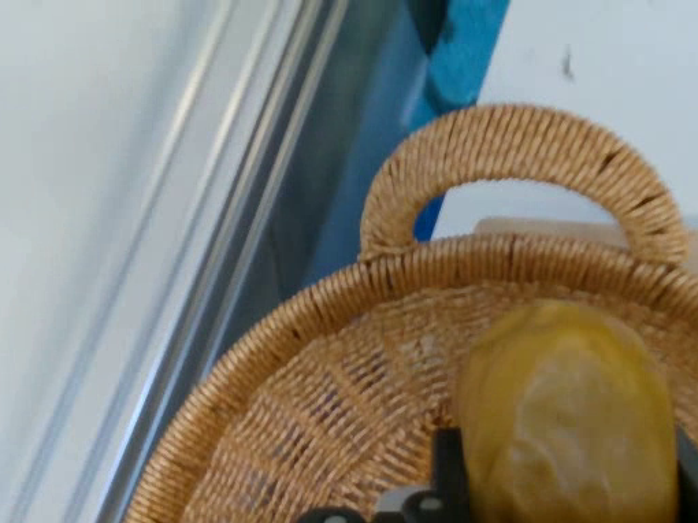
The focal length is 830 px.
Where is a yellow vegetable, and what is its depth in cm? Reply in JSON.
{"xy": [563, 403], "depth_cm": 15.1}
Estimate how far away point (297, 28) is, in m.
0.49
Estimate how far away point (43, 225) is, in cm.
44.6
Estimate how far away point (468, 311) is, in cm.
32.4
